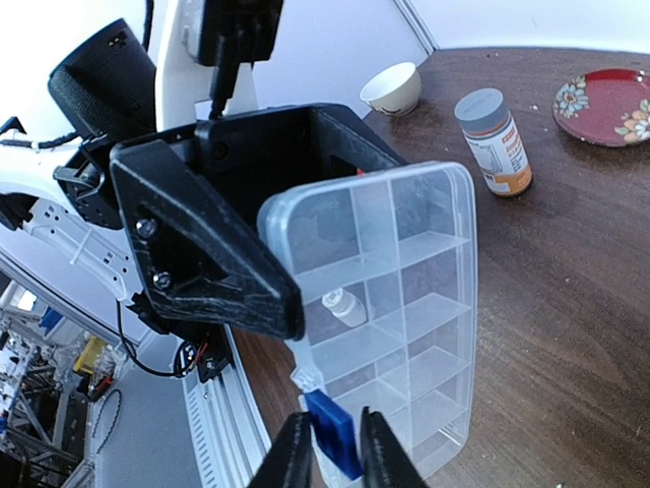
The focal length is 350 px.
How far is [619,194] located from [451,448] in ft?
0.947

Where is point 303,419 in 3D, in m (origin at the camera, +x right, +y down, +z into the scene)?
(-0.007, 0.048, 0.084)

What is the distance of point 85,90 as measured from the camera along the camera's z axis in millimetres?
140

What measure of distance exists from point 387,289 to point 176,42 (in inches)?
4.86

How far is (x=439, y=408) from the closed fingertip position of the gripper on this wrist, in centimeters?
4.5

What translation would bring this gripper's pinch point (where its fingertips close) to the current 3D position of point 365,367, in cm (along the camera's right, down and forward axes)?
(0.8, -1.8, 0.2)

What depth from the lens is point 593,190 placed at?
269mm

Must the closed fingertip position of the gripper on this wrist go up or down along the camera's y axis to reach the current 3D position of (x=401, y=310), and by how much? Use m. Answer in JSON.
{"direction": "up", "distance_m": 0.035}

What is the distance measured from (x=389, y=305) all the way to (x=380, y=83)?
1.962 ft

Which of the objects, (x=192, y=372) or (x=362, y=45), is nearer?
(x=192, y=372)

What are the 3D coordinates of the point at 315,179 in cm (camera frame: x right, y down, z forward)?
(-0.7, -3.0, 16.5)

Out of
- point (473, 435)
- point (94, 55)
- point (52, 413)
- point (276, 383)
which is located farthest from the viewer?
point (52, 413)

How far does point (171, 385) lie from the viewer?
1.686 feet

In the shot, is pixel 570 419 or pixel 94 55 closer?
pixel 94 55

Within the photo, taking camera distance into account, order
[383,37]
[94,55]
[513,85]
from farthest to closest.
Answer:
[383,37] > [513,85] > [94,55]

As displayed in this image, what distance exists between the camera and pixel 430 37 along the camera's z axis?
2.316 ft

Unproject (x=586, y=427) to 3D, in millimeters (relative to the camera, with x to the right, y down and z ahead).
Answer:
(179, 130, 169)

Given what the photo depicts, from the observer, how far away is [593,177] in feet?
0.905

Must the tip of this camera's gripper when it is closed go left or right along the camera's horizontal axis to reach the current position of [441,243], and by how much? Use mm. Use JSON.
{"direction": "right", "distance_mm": 32}

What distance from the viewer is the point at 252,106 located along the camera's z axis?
0.156 m

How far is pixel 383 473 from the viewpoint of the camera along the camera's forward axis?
6.0cm

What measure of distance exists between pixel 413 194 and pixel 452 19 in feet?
2.415

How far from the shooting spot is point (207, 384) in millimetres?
457

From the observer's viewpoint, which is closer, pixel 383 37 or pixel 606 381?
pixel 606 381

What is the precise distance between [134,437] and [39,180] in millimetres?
498

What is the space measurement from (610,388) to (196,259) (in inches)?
10.73

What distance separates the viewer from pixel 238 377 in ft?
1.412
